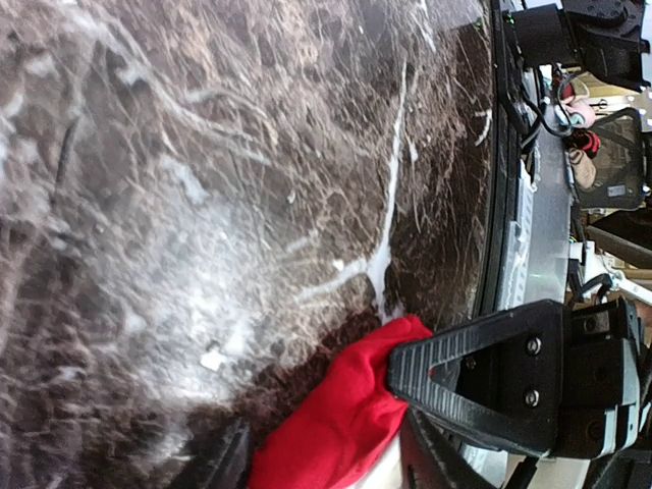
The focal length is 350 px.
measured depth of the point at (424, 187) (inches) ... 6
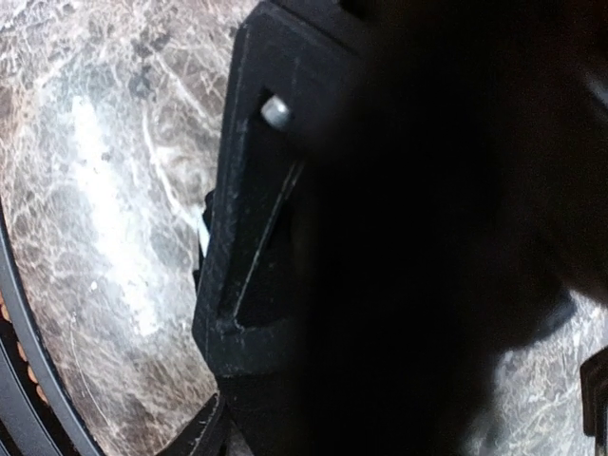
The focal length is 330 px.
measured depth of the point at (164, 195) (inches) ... 3
